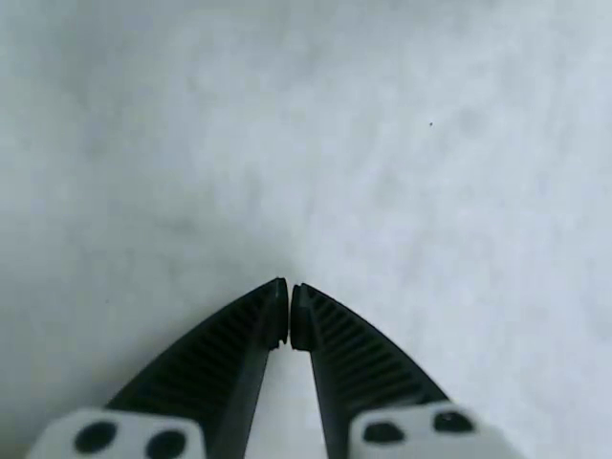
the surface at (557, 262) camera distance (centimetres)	14.3
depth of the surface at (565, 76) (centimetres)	14.7
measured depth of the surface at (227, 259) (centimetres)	13.5
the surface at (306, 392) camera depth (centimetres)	13.3
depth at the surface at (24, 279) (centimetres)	13.0
